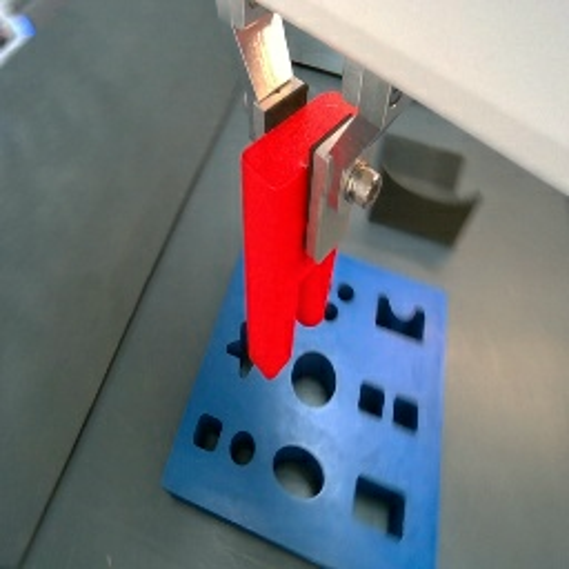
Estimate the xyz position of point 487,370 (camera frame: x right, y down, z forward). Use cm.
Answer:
(24.1, 7.2, 39.6)

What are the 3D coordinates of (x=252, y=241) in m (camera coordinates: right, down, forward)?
(-0.010, -0.013, 0.135)

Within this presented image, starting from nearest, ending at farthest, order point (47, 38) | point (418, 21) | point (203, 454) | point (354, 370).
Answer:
point (418, 21) < point (203, 454) < point (354, 370) < point (47, 38)

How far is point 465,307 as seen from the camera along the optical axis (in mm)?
429

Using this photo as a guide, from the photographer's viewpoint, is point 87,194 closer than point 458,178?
Yes

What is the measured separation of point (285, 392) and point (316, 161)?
23.9cm

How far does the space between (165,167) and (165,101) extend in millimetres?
72

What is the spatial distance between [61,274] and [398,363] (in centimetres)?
34.5

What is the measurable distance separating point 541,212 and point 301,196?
0.54 m

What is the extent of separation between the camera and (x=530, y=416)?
375 millimetres

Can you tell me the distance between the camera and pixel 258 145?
122 mm

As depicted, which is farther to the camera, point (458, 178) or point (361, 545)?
point (458, 178)

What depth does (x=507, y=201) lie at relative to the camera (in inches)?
19.96

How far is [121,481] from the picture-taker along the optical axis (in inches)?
13.25

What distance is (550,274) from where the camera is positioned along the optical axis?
1.492ft

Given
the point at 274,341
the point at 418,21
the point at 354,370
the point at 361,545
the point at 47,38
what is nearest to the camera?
the point at 418,21

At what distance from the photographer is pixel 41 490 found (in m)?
0.32

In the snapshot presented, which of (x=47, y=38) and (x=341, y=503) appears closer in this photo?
(x=341, y=503)

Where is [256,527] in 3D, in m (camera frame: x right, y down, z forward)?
(-0.017, 0.147, 0.281)

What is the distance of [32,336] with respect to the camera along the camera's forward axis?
1.059ft

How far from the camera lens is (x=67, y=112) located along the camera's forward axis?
1.215ft

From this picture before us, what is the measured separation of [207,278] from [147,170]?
130mm

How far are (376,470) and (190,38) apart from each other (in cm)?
50.1
